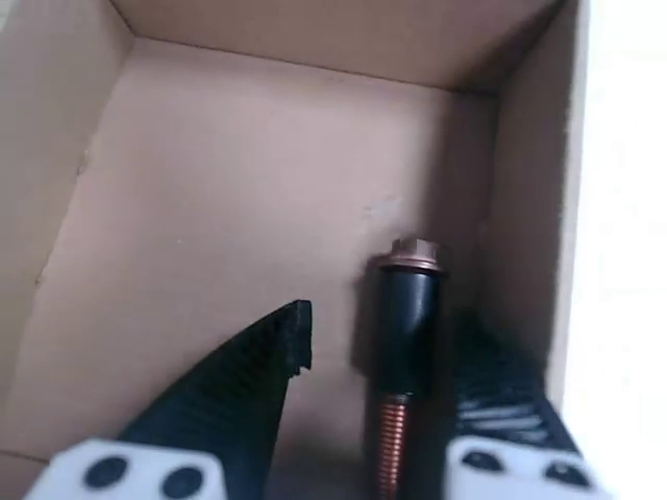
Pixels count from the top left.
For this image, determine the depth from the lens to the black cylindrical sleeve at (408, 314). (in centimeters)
Around 13.8 cm
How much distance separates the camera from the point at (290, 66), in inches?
Around 6.8 in
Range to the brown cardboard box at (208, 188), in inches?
Around 6.4 in
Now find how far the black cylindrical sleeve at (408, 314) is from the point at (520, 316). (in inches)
Around 1.2 in
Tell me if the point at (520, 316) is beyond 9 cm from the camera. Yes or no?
Yes
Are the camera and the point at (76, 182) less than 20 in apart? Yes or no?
Yes
